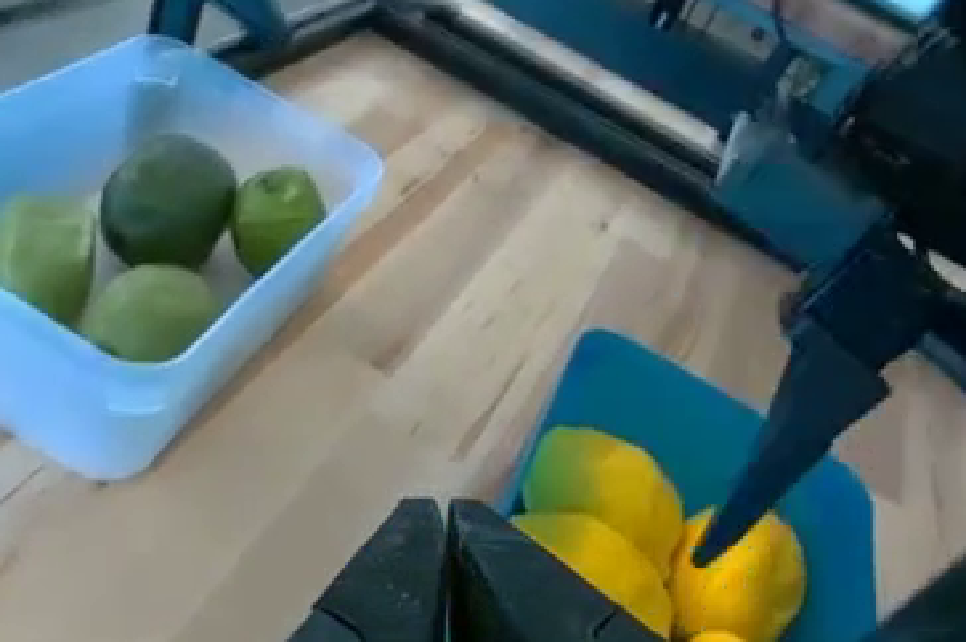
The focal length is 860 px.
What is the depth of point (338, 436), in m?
0.348
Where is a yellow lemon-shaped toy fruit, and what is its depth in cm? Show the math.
Pixel: (733, 595)
Edge pixels: (674, 563), (804, 590)
Span in pixels = √((804 - 674)² + (590 - 563)²) = 133 px
Real span ≈ 4.8 cm
Depth = focal length · real span / span in pixels = 860 · 4.8 / 133 = 31.0 cm
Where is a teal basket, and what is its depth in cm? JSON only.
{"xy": [627, 396], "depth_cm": 34.4}
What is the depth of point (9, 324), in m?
0.255
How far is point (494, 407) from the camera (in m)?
0.394
